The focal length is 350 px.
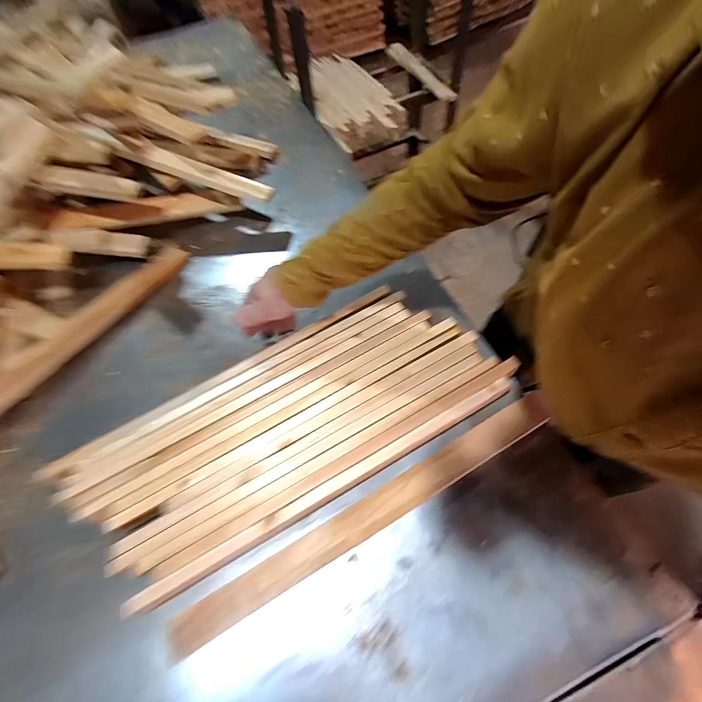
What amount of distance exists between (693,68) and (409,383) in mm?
365

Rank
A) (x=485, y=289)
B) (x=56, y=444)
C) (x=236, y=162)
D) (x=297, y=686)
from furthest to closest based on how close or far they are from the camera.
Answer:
(x=485, y=289) → (x=236, y=162) → (x=56, y=444) → (x=297, y=686)

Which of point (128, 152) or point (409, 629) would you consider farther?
point (128, 152)

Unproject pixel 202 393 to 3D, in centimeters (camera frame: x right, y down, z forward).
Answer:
(-20.1, 5.8, 47.7)

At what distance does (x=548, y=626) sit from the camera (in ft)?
1.177

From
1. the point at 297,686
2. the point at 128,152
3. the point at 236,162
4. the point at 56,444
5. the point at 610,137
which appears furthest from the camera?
the point at 236,162

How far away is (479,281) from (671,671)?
4.158ft

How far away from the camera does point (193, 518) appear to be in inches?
15.65

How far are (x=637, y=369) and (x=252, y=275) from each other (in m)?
0.574

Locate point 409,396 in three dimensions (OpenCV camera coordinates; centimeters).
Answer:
(7.6, 5.9, 45.4)

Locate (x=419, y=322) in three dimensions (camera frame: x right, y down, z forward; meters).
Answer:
(0.099, -0.042, 0.508)

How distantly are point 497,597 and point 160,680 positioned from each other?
1.168 feet

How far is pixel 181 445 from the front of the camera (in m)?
0.442

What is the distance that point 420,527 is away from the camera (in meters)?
0.414

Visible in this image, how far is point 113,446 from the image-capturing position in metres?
0.447

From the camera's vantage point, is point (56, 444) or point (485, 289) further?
point (485, 289)

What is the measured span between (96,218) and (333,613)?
73.0 centimetres

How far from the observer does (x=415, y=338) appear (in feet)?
1.627

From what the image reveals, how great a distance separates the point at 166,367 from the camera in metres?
0.551

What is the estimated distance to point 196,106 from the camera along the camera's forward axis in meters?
0.728

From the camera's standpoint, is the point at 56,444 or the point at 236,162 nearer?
the point at 56,444

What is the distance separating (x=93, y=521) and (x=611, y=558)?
583mm

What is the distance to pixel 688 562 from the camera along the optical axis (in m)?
1.002
